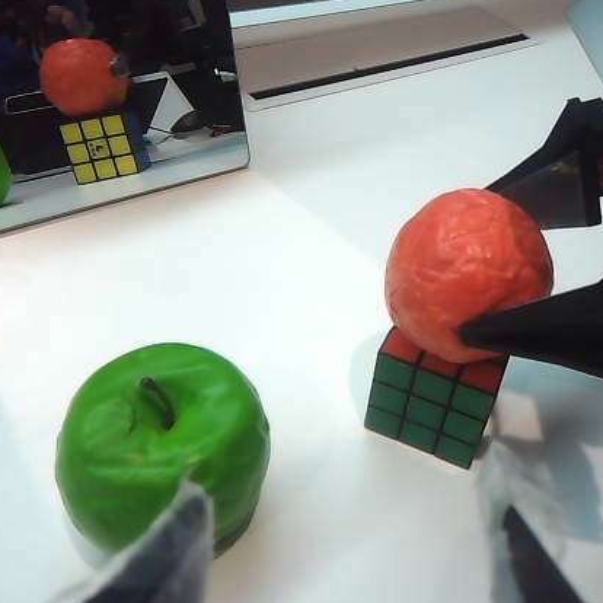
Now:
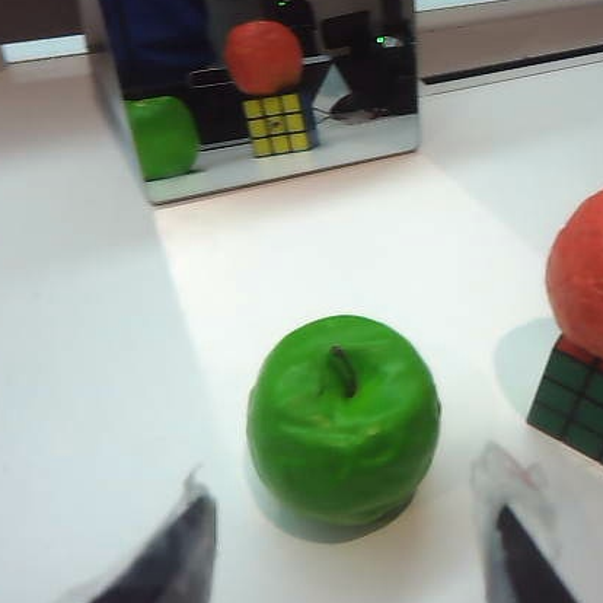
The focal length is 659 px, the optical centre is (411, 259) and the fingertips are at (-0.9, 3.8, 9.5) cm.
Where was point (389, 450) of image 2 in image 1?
[211, 477]
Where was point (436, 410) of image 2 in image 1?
[263, 428]
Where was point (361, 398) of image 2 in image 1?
[180, 427]
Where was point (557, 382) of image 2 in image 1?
[386, 383]
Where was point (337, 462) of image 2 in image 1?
[153, 498]
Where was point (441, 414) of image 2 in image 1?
[270, 432]
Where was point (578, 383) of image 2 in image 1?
[405, 382]
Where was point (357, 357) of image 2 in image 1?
[174, 385]
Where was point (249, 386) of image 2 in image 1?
[57, 431]
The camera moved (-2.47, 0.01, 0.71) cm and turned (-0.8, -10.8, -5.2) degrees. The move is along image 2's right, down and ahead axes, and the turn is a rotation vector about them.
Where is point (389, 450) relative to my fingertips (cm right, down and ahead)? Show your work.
Same point in image 1: (211, 477)
Lens distortion: small
Without the rotation = (211, 477) rotated by (0.8, 10.8, 5.2) degrees = (324, 446)
Parallax in x = 324 - 389 = -65 px
Pixels from centre = 324 - 411 = -87 px
Depth = (focal length * move right - pixels from centre * move ahead) / parallax = (659 * (-2.47) - (-87) * 0.71) / (-65) = (-1627.73 - (-61.77)) / (-65) = -1565.96 / (-65) = 24.1 cm
Right of the camera = (x - centre x) * depth / focal length = (389 - 411) * 24.1 / 659 = -0.8 cm
Down from the camera = (y - centre y) * depth / focal length = (450 - 259) * 24.1 / 659 = 7.0 cm
Offset = (right, down, depth) - fingertips = (-0.8, 7.0, 24.1) - (-0.9, 3.8, 9.5) = (0.1, 3.2, 14.6) cm
Is that point where the fingertips would close? no
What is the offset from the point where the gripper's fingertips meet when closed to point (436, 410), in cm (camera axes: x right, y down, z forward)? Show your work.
Same point in image 1: (263, 428)
Lens distortion: small
Without the rotation = (263, 428) rotated by (0.8, 10.8, 5.2) degrees = (376, 406)
Parallax in x = 376 - 436 = -60 px
Pixels from centre = 376 - 411 = -35 px
Depth = (focal length * move right - pixels from centre * move ahead) / parallax = (659 * (-2.47) - (-35) * 0.71) / (-60) = (-1627.73 - (-24.85)) / (-60) = -1602.88 / (-60) = 26.7 cm
Right of the camera = (x - centre x) * depth / focal length = (436 - 411) * 26.7 / 659 = 1.0 cm
Down from the camera = (y - centre y) * depth / focal length = (410 - 259) * 26.7 / 659 = 6.1 cm
Offset = (right, down, depth) - fingertips = (1.0, 6.1, 26.7) - (-0.9, 3.8, 9.5) = (1.9, 2.3, 17.2) cm
Is that point where the fingertips would close? no
